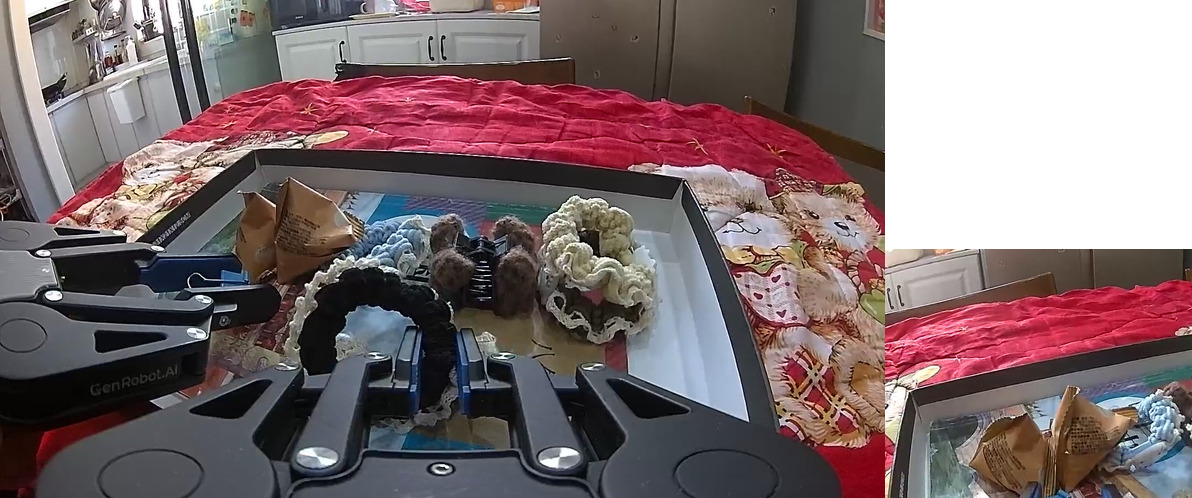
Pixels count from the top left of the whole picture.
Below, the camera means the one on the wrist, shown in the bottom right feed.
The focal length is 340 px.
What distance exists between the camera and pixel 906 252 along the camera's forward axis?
5.369 ft

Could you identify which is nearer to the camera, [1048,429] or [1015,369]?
[1048,429]

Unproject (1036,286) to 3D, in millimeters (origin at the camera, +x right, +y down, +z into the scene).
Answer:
(-7, -190, 728)

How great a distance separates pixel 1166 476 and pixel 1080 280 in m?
1.313

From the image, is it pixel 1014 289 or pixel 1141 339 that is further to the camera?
pixel 1014 289

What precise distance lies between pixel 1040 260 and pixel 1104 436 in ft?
4.180

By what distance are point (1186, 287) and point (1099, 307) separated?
21.5cm

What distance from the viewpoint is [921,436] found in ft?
0.764

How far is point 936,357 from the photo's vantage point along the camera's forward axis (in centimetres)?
41.2

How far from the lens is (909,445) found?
0.675 ft

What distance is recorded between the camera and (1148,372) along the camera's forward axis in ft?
0.945

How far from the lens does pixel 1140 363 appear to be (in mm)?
286

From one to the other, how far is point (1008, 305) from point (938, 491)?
382 millimetres

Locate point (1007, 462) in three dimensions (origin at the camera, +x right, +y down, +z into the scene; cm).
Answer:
(-1.7, 4.7, 17.6)

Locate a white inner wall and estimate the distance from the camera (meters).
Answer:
(920, 453), 0.217 meters

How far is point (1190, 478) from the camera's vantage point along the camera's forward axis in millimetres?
180

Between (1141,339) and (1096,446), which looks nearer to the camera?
(1096,446)

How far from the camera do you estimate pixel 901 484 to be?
0.167 metres
